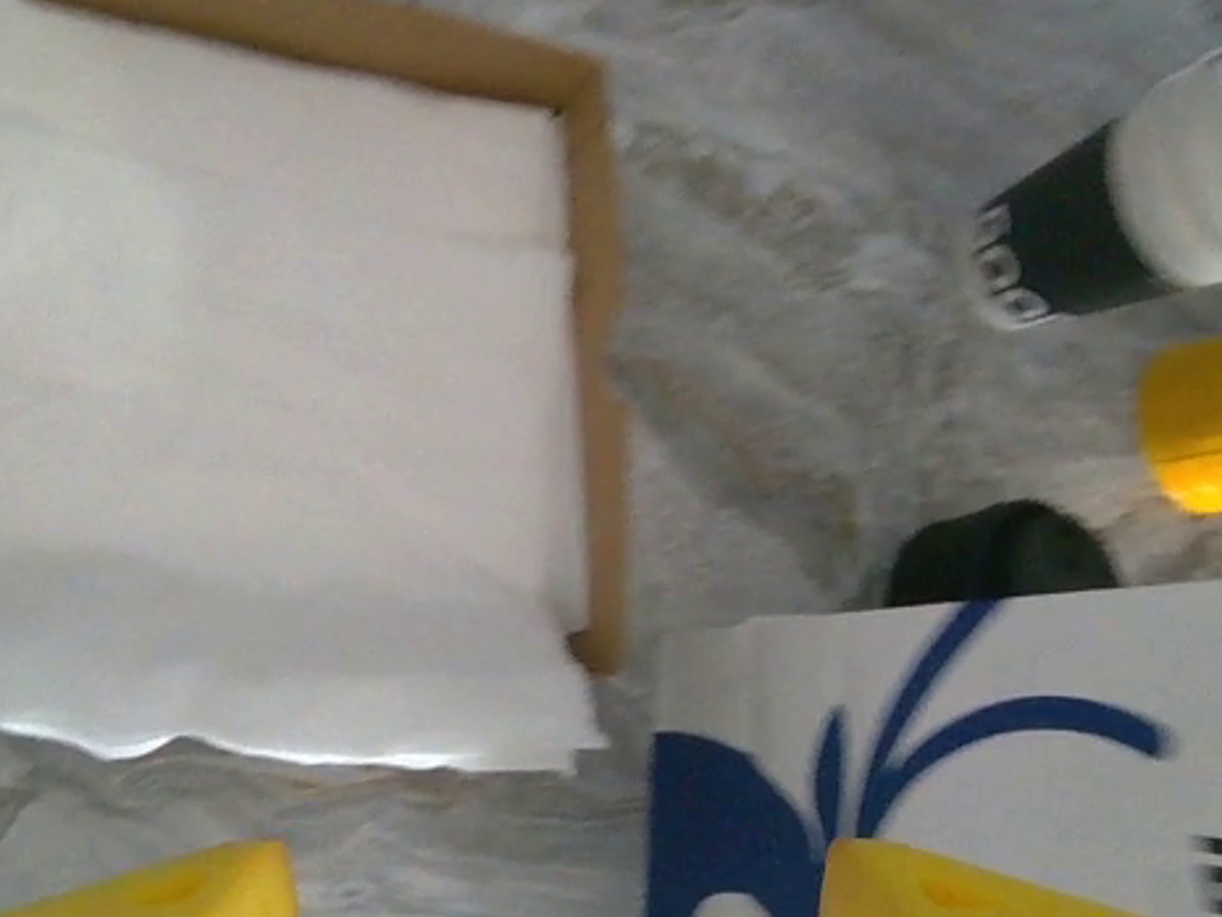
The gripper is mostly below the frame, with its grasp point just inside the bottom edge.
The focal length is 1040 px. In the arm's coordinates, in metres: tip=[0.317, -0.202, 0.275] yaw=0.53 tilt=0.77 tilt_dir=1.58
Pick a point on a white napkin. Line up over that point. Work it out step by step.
White napkin: at (219, 434)
Spot straight below the gripper: (202, 781)
Gap right in the image: about -0.005 m
Gap up in the image: about 0.105 m
Image right, in the arm's axes = (cos(yaw), sin(yaw)) = (cos(0.53), sin(0.53)) = (0.863, 0.506)
Image up, in the arm's axes = (-sin(yaw), cos(yaw)) = (-0.506, 0.863)
Move = gap right * image right + gap up * image up = -0.005 * (0.863, 0.506) + 0.105 * (-0.506, 0.863) = (-0.057, 0.088) m
Goal = tip + move = (0.317, -0.202) + (-0.057, 0.088) = (0.260, -0.114) m
Distance to move = sqrt((-0.057)^2 + 0.088^2) = 0.105 m
Lined up already (within 0.02 m)? 0.105 >= 0.02, so no
